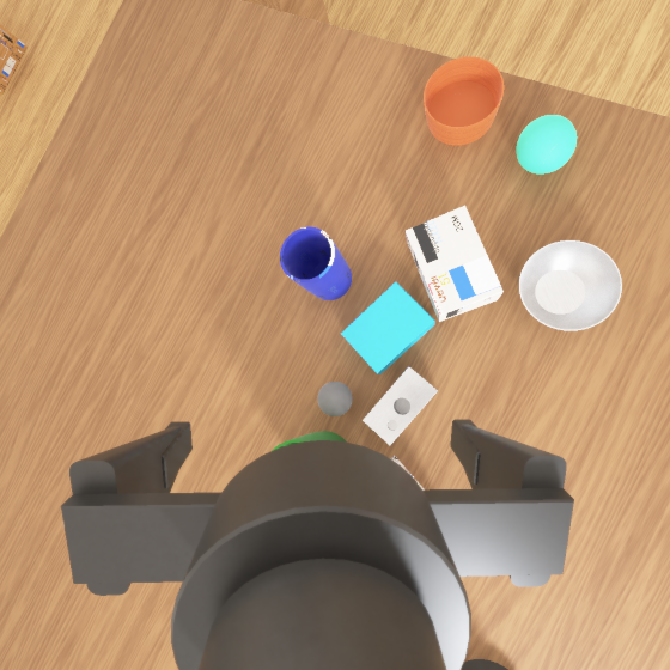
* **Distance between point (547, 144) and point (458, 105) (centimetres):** 13.9
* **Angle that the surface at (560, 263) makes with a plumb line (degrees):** 44
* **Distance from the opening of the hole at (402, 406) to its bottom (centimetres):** 2.2
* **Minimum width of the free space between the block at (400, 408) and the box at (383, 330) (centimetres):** 1.9
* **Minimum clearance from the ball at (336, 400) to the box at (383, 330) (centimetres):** 3.9
